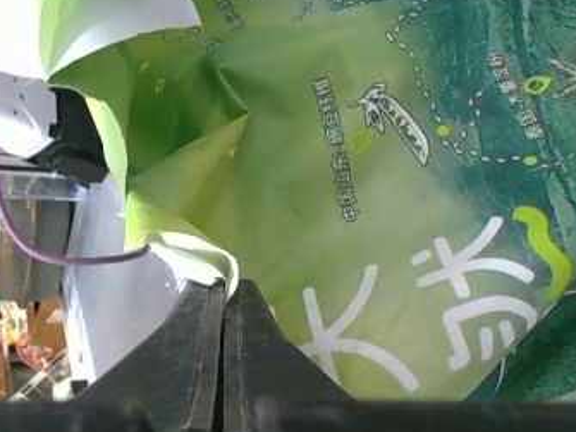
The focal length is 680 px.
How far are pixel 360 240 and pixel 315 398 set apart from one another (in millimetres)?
58

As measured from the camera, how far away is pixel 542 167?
14.1 centimetres

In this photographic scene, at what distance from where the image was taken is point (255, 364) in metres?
0.093

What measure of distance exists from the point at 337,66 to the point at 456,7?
0.035m

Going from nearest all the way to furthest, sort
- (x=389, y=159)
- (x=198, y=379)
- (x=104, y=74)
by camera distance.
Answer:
(x=198, y=379), (x=104, y=74), (x=389, y=159)

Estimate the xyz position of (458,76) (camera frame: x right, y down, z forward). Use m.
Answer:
(0.038, -0.032, 0.155)

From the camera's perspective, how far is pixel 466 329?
132mm

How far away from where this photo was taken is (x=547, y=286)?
5.26 inches

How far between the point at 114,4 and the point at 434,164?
0.243 ft

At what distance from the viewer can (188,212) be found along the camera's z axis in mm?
135

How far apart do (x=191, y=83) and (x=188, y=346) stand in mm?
74

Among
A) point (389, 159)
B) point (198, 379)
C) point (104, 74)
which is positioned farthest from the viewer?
point (389, 159)

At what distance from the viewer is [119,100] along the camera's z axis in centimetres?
13.1

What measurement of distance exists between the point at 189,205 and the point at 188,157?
0.034 ft

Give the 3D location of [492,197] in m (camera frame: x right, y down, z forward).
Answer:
(0.041, -0.004, 0.140)

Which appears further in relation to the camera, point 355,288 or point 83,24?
point 355,288

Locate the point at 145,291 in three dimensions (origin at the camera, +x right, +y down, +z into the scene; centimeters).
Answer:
(-16.5, 8.7, 77.0)

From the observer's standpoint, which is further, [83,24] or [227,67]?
[227,67]

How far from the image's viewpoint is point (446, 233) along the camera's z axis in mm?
137

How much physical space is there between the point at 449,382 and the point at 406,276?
2.2 cm

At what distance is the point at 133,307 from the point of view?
2.654 ft

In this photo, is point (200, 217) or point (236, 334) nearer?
point (236, 334)

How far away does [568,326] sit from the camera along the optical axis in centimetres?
14.1
